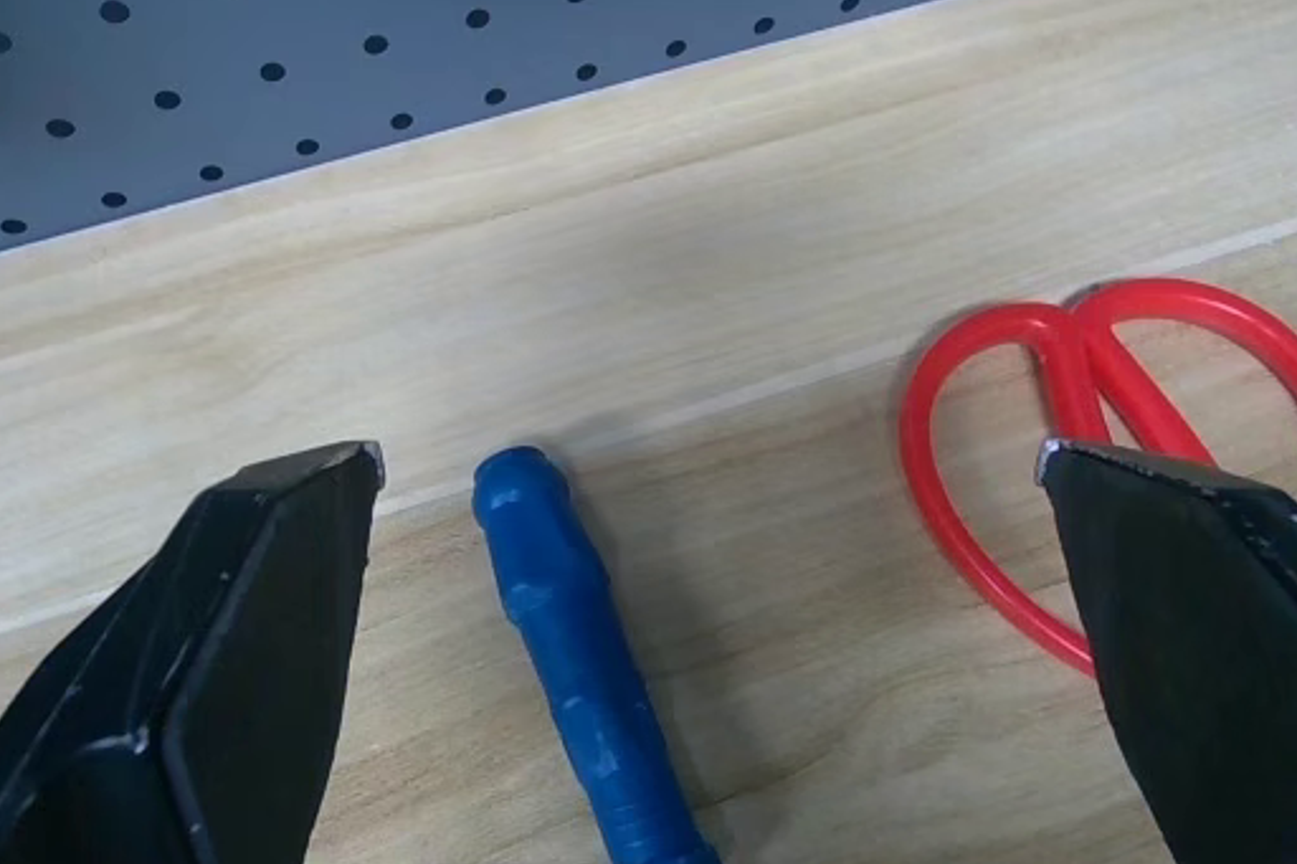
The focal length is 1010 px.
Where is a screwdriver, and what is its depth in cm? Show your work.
Location: (583, 677)
Endpoints: (545, 701), (634, 664)
Span in pixels = √((634 − 545)² + (701 − 664)²) = 96 px
Real span ≈ 1.7 cm
Distance from the camera = focal length × real span ÷ span in pixels = 1010 × 1.7 ÷ 96 = 17.9 cm
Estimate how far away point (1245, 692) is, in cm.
7.2
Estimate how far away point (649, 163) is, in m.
0.252
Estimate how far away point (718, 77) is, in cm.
26.4
